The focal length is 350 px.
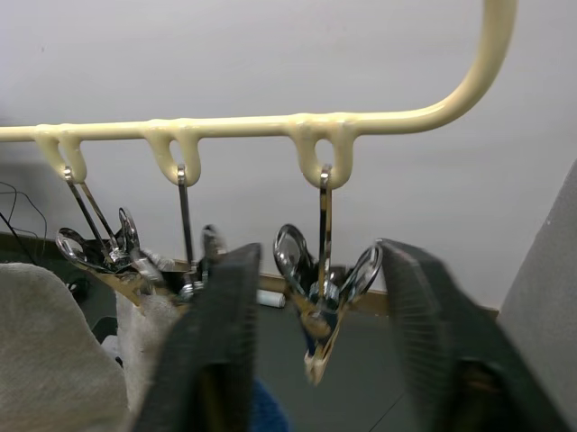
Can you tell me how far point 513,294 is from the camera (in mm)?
867

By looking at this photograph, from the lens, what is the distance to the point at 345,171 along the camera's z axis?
0.416 ft

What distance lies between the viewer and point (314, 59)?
70.3 centimetres

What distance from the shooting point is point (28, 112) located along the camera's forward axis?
0.88m

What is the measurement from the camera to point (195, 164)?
0.15 m

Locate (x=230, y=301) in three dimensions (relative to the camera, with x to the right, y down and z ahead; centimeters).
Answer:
(-1.2, 1.8, 7.2)

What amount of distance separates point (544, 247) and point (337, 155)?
2.786ft

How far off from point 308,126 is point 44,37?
947mm

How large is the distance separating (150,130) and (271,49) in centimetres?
64.0

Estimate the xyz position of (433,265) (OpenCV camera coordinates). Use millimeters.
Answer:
(33, 12, 81)

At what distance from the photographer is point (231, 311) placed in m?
0.07

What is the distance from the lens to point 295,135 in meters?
0.12

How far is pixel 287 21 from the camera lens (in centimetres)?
67.3

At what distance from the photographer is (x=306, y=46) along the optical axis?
0.69 meters

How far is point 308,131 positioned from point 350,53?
0.64 metres

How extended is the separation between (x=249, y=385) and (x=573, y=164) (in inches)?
33.97

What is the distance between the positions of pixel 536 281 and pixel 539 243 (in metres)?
0.09

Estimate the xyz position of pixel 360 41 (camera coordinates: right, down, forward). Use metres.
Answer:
(0.136, -0.328, 0.671)
